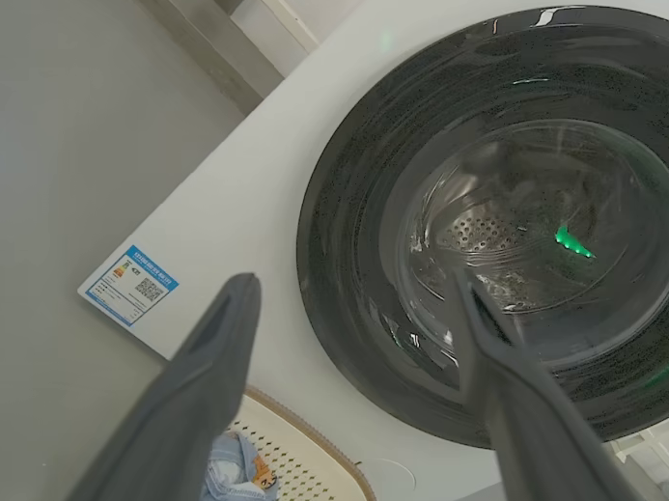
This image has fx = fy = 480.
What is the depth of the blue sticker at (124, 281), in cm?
52.2
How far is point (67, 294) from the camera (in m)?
0.563
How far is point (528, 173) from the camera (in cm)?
46.2
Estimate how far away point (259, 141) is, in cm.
43.9
